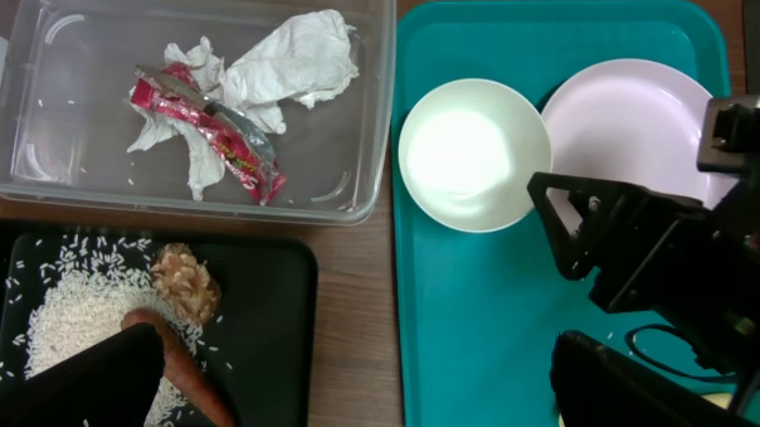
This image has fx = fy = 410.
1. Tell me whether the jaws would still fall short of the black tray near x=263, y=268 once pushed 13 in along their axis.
no
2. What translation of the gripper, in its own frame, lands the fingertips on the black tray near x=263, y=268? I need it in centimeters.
It's 8.0 cm to the left, 13.1 cm down and 21.4 cm forward in the gripper's frame.
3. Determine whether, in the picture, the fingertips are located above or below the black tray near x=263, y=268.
The fingertips appear below the black tray near x=263, y=268 in the picture.
